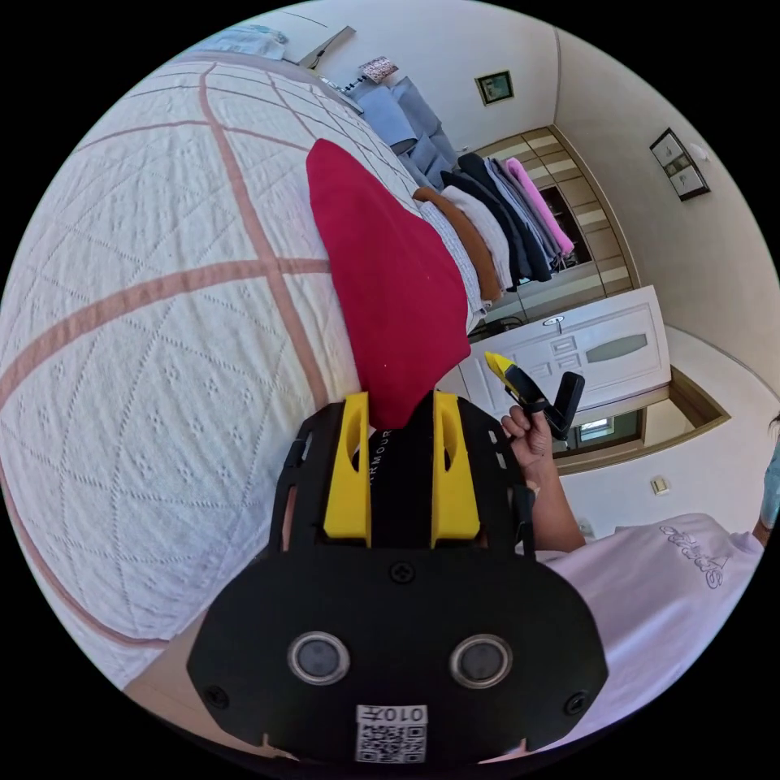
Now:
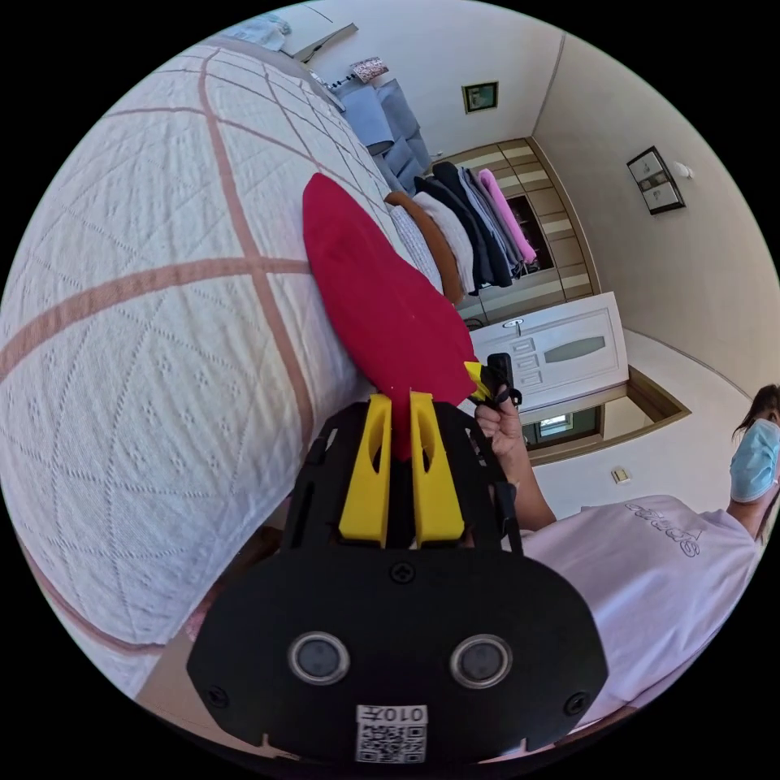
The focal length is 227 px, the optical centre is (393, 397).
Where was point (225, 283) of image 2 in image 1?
[237, 286]
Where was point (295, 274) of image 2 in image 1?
[315, 273]
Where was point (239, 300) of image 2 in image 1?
[252, 303]
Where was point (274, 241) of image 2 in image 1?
[291, 241]
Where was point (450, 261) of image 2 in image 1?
[485, 255]
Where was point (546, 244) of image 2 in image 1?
[582, 236]
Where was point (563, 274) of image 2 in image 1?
[602, 267]
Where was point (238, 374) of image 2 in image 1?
[251, 380]
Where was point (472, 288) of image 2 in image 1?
[510, 283]
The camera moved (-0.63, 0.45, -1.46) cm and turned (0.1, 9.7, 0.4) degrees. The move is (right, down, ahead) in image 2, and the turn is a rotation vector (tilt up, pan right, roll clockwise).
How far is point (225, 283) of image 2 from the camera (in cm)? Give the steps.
Same point in image 1: (237, 286)
Lens distortion: too large to triangulate
Depth by eye ≈ 9.4 cm
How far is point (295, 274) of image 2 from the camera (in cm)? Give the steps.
Same point in image 1: (315, 273)
Lens distortion: too large to triangulate
Depth by eye ≈ 14.9 cm
